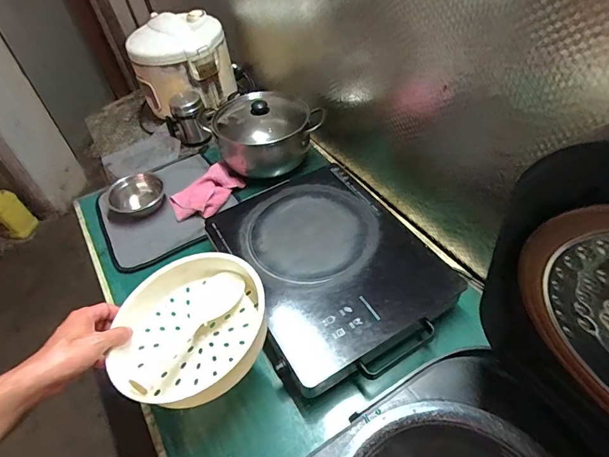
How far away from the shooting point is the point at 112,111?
1.366 metres

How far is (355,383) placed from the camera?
2.016ft

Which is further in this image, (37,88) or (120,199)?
(37,88)

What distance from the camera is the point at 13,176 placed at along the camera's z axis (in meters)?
2.097

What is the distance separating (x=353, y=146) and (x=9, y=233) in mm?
1980

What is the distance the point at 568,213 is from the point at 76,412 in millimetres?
1714

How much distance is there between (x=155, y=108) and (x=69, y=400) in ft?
3.622

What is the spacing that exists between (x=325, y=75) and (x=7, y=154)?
175.6cm

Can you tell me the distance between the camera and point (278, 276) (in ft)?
2.277

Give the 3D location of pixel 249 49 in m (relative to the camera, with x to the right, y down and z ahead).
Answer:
(-0.160, -0.521, 1.181)

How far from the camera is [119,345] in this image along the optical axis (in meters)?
0.533

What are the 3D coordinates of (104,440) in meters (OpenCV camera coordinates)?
(-0.707, 0.749, 1.442)

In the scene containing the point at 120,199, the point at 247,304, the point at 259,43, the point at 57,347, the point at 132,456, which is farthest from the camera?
the point at 132,456

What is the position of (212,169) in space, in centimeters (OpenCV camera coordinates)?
(-21.9, -14.1, 96.5)

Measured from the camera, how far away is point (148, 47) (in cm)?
102.6

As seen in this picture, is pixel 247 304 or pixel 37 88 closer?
pixel 247 304

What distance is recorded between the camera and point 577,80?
44.9 cm

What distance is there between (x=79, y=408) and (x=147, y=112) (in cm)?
109.2

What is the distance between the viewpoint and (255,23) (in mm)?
1105

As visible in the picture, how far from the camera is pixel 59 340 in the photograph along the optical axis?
48.1 cm

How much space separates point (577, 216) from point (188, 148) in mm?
1011

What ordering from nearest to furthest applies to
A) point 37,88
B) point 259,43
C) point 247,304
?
point 247,304 → point 259,43 → point 37,88

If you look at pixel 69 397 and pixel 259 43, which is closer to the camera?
pixel 259 43
